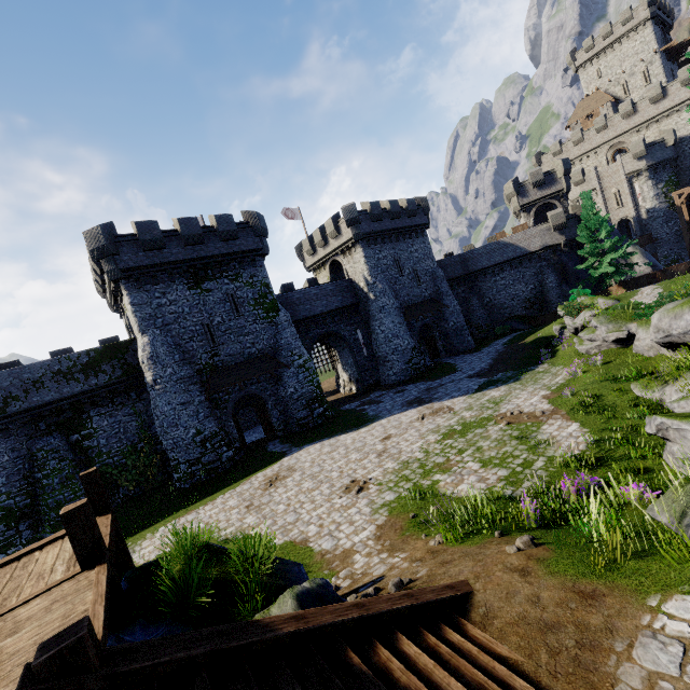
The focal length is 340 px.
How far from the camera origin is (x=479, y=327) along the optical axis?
4178cm

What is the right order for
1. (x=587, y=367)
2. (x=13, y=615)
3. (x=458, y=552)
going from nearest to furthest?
(x=13, y=615), (x=458, y=552), (x=587, y=367)

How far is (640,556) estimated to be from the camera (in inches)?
209

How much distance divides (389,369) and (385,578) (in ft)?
85.1

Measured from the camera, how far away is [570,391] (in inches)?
607

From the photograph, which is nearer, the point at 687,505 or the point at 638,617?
the point at 638,617

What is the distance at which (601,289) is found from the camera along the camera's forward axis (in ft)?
119

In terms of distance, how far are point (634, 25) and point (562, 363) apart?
6644 cm

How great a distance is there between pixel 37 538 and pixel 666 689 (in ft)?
93.7

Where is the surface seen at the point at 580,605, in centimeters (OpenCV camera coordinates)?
(318, 352, 466)

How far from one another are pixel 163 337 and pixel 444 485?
63.5 feet

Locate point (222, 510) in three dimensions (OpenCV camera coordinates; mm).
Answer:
(-5617, 7596, 15836)

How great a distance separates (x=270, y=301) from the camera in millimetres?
27062

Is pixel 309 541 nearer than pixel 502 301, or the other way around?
pixel 309 541

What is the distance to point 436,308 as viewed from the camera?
35.9 m

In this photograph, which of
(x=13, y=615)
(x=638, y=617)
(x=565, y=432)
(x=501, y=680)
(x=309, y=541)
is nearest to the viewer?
(x=501, y=680)

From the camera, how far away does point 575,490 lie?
9055 mm

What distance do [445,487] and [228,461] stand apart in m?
16.1

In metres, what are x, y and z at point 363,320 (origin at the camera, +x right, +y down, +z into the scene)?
(1.96, -2.51, 35.75)

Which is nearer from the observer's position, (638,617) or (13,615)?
(638,617)

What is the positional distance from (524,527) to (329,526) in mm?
6237

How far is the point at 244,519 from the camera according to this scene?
1430 cm

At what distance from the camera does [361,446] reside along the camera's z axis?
59.2 feet
